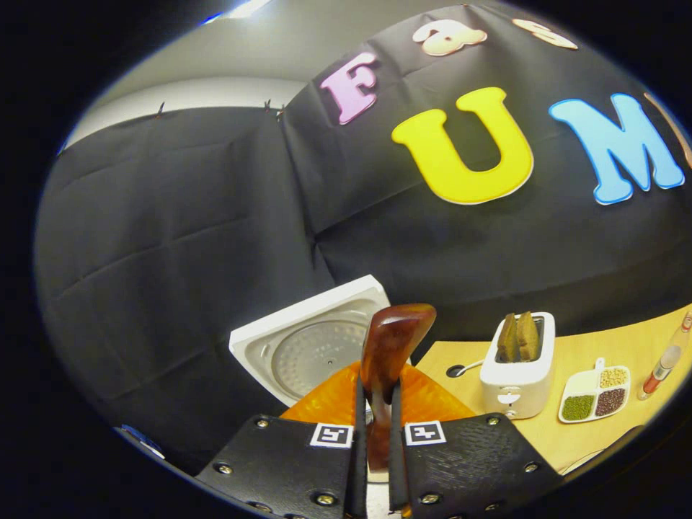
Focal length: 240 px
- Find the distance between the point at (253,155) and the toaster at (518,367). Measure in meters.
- Looks like 1.213 m.
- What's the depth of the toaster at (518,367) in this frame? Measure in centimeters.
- 25.9 cm.
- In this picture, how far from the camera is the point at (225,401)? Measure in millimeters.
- Roughly 570 mm.
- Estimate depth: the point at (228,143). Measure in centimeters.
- That's 82.8 cm.
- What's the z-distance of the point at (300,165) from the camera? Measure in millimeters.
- It's 984 mm away.
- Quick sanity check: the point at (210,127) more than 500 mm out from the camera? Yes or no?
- yes
